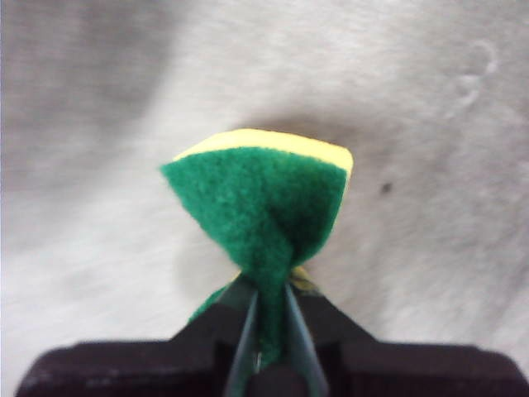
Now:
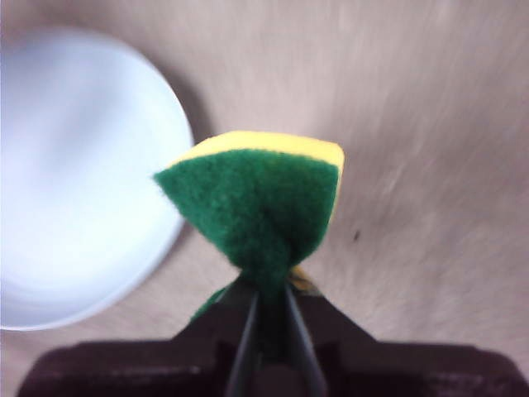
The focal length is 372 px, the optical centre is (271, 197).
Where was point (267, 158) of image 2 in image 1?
moved
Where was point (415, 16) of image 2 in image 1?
out of view
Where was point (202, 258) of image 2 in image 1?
[127, 206]
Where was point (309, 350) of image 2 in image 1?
on the gripper
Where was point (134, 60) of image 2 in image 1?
out of view
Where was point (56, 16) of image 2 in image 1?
out of view
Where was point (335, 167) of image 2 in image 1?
moved
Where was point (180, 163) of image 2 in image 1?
moved
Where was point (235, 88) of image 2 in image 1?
out of view
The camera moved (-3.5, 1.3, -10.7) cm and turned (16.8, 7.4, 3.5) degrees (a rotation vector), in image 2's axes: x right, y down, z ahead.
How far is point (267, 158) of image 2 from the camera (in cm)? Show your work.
Same point in image 1: it moved, so can't triangulate
Estimated depth ~ 11.0 cm
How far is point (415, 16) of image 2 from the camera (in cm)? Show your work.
Same point in image 1: out of view, so can't triangulate
Estimated depth ~ 28.1 cm
